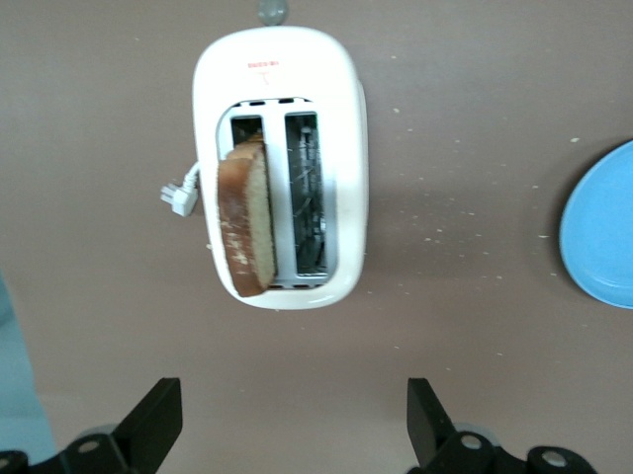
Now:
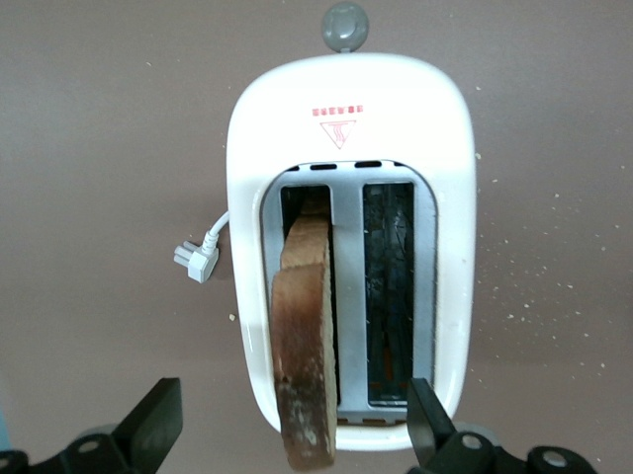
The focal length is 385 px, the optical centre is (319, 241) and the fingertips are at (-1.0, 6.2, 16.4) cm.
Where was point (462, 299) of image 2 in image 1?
[354, 193]
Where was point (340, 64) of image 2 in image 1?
[267, 33]
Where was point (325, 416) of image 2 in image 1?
[251, 245]
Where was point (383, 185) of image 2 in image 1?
[297, 116]
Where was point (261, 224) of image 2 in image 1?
[217, 145]
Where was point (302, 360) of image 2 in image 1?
[234, 207]
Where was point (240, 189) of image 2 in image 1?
[202, 119]
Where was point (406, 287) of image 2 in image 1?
[317, 190]
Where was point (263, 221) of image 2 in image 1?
[219, 143]
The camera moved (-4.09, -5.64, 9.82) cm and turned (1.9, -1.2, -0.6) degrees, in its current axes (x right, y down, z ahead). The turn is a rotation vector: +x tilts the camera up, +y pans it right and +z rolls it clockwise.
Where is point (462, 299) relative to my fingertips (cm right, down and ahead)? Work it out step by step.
Match in image 1: (354, 193)
Lens distortion: small
With the camera's turn undone = (354, 193) rotated by (-1.9, 1.2, 0.6) degrees = (362, 206)
Parallax in x = 362 − 462 = -100 px
Pixels from centre = 362 − 319 = 43 px
Depth = (focal length × move right − pixels from centre × move ahead) / parallax = (385 × (-4.09) − 43 × 9.82) / (-100) = (-1574.65 − 422.26) / (-100) = -1996.91 / (-100) = 20.0 cm
Right of the camera = (x − centre x) × depth / focal length = (462 − 319) × 20.0 / 385 = 7.4 cm
Down from the camera = (y − centre y) × depth / focal length = (299 − 241) × 20.0 / 385 = 3.0 cm
Offset = (right, down, depth) − fingertips = (7.4, 3.0, 20.0) − (-1.0, 6.2, 16.4) = (8.4, -3.2, 3.6) cm
Would the fingertips close on that exact spot? no
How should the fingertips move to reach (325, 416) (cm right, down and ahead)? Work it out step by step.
Match in image 1: (251, 245)
Lens distortion: small
With the camera's turn undone = (251, 245) rotated by (-1.9, 1.2, 0.6) degrees = (259, 257)
Parallax in y = 257 − 416 = -159 px
Pixels from centre = 257 − 241 = 16 px
Depth = (focal length × move down − pixels from centre × move ahead) / parallax = (385 × (-5.64) − 16 × 9.82) / (-159) = (-2171.4 − 157.12) / (-159) = -2328.52 / (-159) = 14.6 cm
Right of the camera = (x − centre x) × depth / focal length = (325 − 319) × 14.6 / 385 = 0.2 cm
Down from the camera = (y − centre y) × depth / focal length = (416 − 241) × 14.6 / 385 = 6.6 cm
Offset = (right, down, depth) − fingertips = (0.2, 6.6, 14.6) − (-1.0, 6.2, 16.4) = (1.2, 0.4, -1.8) cm
Would the fingertips close on that exact spot? yes
